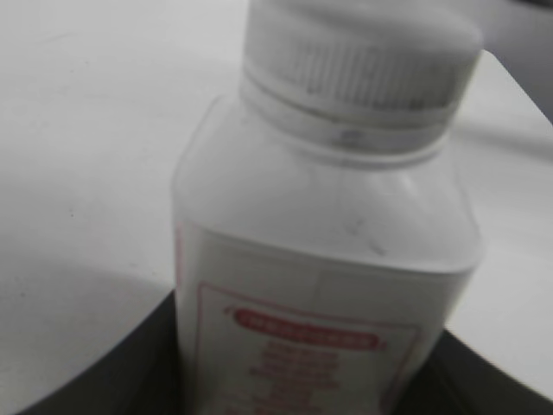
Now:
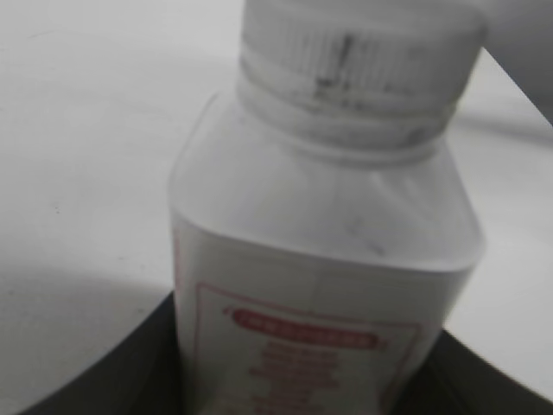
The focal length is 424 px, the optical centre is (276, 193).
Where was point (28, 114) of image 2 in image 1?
[50, 123]
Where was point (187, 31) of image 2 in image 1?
[207, 44]
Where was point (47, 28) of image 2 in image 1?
[72, 37]
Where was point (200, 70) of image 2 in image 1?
[220, 83]
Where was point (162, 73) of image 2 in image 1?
[182, 86]
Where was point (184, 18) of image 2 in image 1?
[205, 31]
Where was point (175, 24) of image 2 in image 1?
[196, 37]
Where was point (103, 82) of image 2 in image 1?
[124, 93]
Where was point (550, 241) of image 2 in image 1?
out of view
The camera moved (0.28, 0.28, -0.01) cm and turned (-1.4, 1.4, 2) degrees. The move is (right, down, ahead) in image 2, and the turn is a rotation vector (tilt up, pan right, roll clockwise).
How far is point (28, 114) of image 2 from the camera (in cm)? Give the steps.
Same point in image 1: (50, 123)
Lens distortion: small
With the camera's turn undone = (50, 123) rotated by (1.4, -1.4, -2) degrees = (33, 120)
Shift in y = 120 − 114 = 6 px, too small to triangulate
Depth ≈ 23.4 cm
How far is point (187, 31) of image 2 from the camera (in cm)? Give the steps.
Same point in image 1: (207, 44)
Lens distortion: small
With the camera's turn undone = (207, 44) rotated by (1.4, -1.4, -2) degrees = (190, 34)
Shift in x = 190 − 187 = 3 px, too small to triangulate
Depth ≈ 37.2 cm
